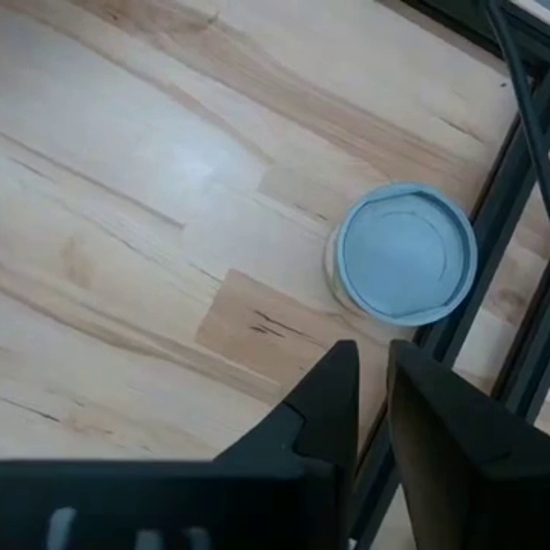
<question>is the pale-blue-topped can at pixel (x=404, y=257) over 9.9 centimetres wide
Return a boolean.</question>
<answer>false</answer>
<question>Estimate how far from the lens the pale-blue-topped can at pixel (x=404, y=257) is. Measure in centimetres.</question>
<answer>Somewhere near 22.6 centimetres.</answer>
